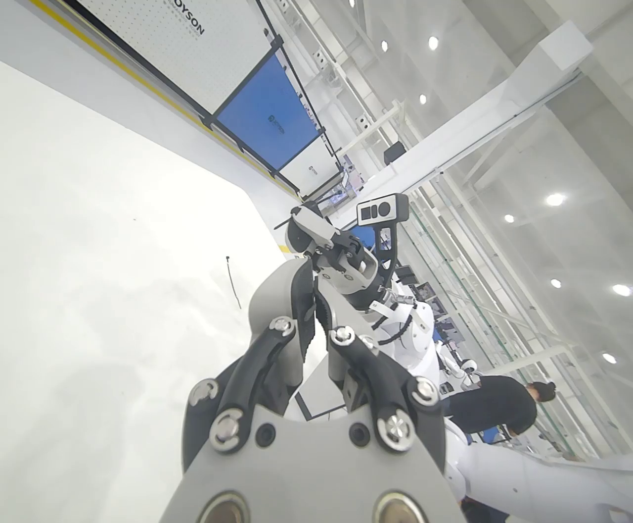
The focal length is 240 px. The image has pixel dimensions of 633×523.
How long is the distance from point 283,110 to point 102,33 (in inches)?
59.01

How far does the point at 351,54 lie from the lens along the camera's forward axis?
460.4 cm

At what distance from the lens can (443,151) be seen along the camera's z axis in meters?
2.92

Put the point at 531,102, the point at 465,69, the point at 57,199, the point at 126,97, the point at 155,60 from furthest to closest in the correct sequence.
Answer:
the point at 465,69 > the point at 531,102 > the point at 155,60 > the point at 126,97 > the point at 57,199

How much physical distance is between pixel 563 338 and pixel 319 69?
6.86 m

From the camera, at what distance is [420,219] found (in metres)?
5.10

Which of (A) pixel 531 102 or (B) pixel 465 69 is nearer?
(A) pixel 531 102

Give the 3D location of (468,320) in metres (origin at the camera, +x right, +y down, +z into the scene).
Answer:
(3.440, 0.953, 4.922)

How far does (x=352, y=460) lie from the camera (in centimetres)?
5.8

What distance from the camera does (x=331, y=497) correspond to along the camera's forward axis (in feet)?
0.17

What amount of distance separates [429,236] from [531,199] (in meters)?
1.92

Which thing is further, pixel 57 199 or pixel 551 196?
pixel 551 196

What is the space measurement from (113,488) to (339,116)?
5824 millimetres

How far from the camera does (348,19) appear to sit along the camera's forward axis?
4444 mm

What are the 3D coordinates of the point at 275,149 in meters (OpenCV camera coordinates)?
(-0.463, -1.601, 2.798)

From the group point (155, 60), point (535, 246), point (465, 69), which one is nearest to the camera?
point (155, 60)

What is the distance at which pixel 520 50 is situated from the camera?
95.57 inches

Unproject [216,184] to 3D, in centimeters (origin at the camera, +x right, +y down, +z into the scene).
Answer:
(-25.0, -23.9, 58.0)

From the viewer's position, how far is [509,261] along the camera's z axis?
4185 millimetres

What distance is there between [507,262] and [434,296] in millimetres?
1482

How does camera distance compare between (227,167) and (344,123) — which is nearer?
(227,167)

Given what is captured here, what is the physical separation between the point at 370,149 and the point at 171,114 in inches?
162.54

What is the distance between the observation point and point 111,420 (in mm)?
193
